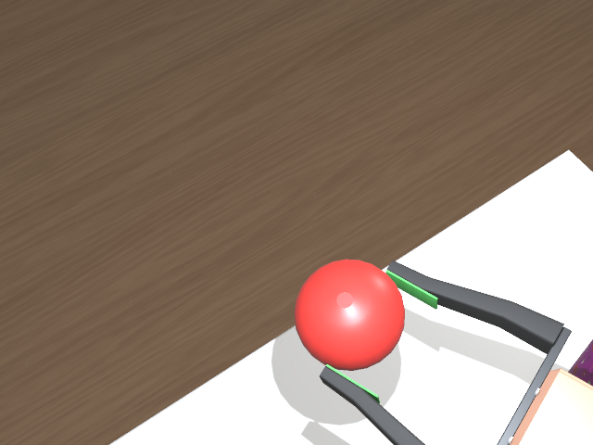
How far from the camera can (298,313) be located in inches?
21.25

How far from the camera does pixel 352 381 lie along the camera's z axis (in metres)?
0.530

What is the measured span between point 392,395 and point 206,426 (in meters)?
0.178

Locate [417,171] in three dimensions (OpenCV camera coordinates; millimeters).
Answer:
(273, -114, 1902)

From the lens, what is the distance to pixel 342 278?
1.739ft

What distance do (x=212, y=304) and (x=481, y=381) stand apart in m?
0.979

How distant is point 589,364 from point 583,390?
235 mm

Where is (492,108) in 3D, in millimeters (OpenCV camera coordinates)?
(466, -272, 2001)

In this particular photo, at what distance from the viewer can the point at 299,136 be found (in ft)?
6.401

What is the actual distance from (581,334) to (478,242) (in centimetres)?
13.9

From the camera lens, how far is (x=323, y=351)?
529 millimetres

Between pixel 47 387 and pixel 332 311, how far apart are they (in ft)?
4.082

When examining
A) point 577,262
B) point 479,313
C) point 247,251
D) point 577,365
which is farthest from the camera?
point 247,251

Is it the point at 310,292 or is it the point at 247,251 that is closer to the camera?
the point at 310,292

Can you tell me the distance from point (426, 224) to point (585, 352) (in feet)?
3.567

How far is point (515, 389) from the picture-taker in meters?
0.805

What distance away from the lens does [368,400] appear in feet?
1.718

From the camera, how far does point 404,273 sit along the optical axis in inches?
21.71

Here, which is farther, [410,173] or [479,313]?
[410,173]

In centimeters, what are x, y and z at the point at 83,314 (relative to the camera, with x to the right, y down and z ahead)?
(-43.2, 18.7, 171.0)

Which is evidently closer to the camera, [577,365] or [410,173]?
[577,365]

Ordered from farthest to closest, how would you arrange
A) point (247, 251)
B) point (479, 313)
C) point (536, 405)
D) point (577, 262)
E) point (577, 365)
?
point (247, 251)
point (577, 262)
point (577, 365)
point (479, 313)
point (536, 405)

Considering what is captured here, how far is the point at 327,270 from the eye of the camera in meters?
0.541
